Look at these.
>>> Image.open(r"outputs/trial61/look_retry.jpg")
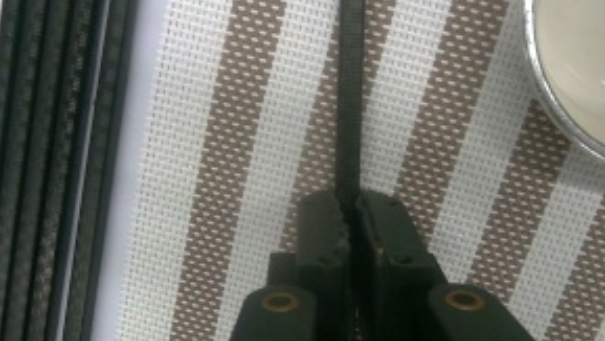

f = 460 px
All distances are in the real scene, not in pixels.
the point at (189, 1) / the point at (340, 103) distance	1.6 inches.
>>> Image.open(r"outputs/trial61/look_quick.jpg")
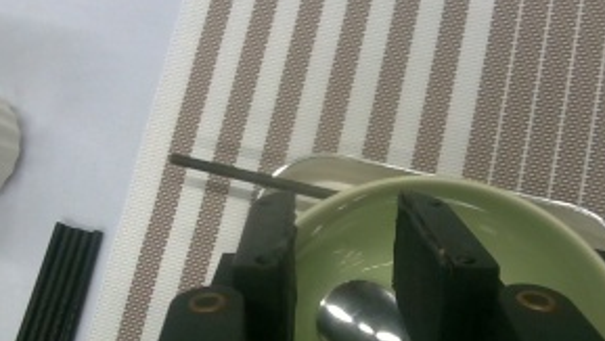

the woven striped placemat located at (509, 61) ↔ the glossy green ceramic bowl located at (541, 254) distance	4.1 inches.
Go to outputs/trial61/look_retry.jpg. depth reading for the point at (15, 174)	4.3 inches.
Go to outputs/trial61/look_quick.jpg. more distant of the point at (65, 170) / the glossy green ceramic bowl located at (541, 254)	The point at (65, 170).
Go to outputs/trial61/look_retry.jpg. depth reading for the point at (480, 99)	3.9 inches.
